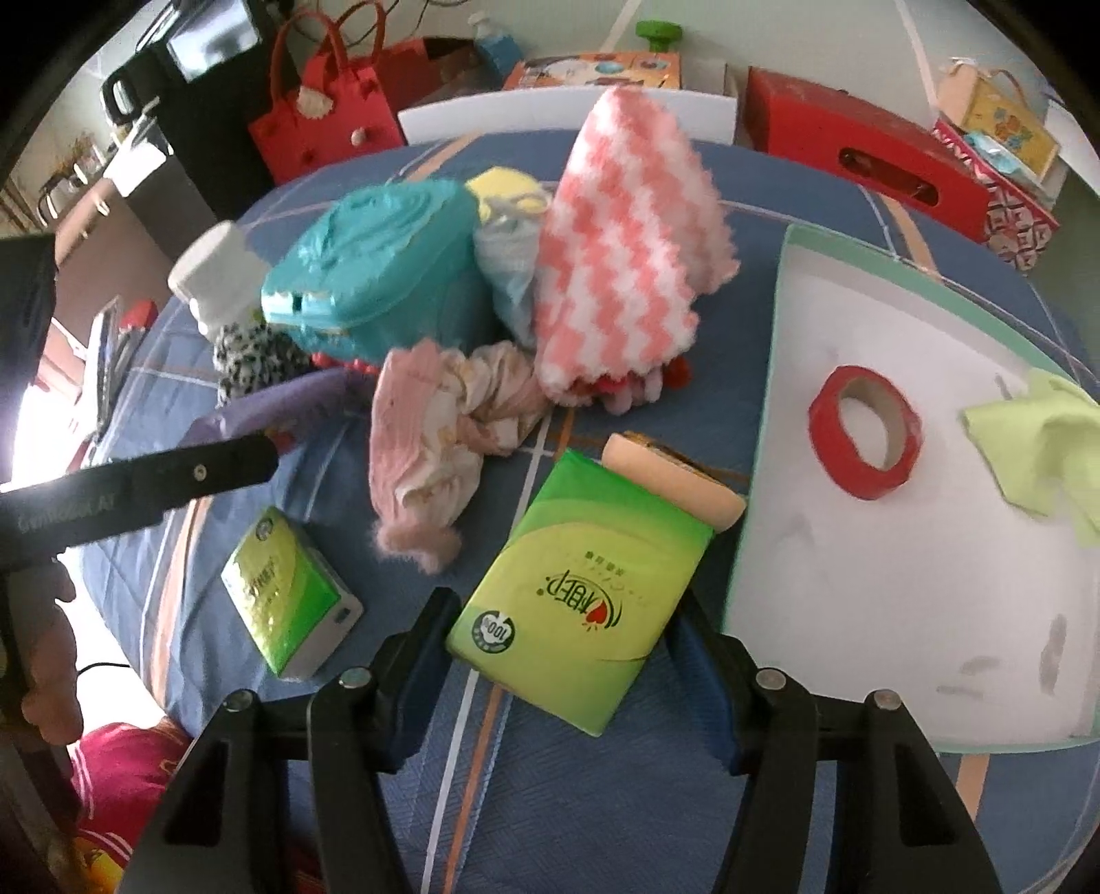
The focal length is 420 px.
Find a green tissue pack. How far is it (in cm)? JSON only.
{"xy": [585, 592], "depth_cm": 10.0}
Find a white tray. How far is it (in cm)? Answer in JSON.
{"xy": [894, 551], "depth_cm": 13.1}
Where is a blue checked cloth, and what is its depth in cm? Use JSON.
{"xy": [619, 812], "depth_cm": 11.3}
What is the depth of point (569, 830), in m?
0.112
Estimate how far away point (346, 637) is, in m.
0.148
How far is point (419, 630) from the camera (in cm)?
9.4
